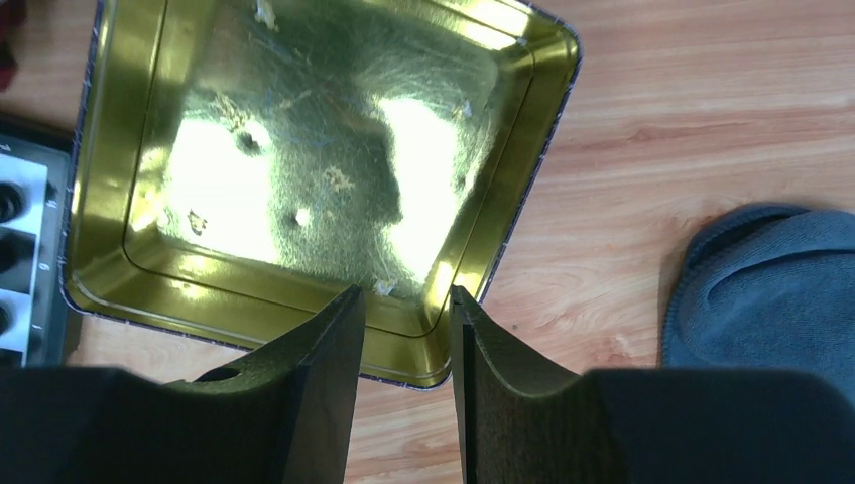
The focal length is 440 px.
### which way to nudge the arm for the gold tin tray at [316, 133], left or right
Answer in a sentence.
To reach the gold tin tray at [316, 133], the hand has to go left.

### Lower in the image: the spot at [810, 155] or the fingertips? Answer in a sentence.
In the image, the fingertips appear lower than the spot at [810, 155].

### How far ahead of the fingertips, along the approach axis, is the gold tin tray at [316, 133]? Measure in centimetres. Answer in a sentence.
Projected onto the approach axis, the distance from the fingertips to the gold tin tray at [316, 133] comes to 9.5 cm.

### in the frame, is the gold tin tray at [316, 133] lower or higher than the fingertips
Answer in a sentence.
The gold tin tray at [316, 133] is higher in the frame.

